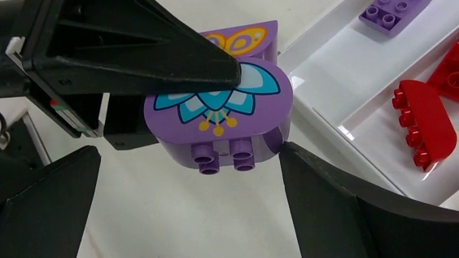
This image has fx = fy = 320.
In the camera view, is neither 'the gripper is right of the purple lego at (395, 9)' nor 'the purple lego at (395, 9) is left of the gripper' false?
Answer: no
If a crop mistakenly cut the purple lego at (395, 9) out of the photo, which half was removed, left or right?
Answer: right
